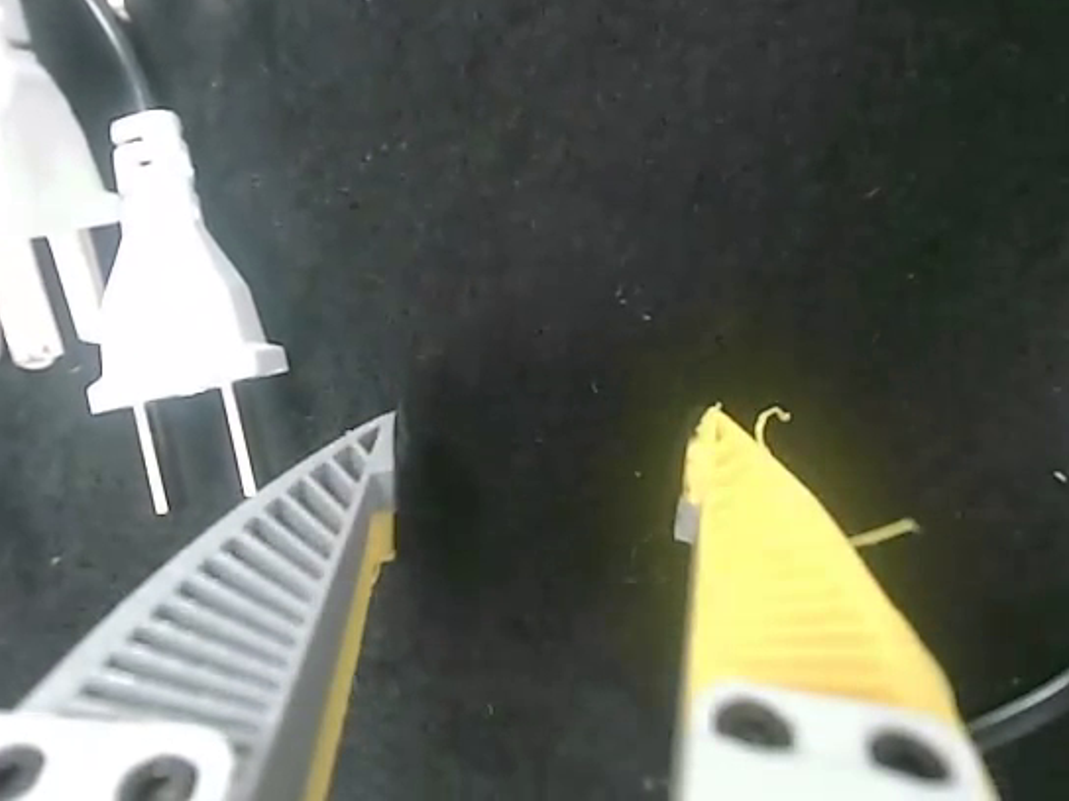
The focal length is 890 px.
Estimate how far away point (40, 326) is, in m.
0.110
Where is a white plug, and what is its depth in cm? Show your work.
Location: (181, 328)
Edge pixels: (104, 307), (258, 320)
Size in the image = sqrt((258 - 104)^2 + (320 - 307)^2) = 155 px
Real size ≈ 1.9 cm
Depth = focal length * real size / size in the image = 890 * 1.9 / 155 = 10.9 cm
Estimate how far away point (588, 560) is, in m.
0.129
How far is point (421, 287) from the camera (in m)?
0.127
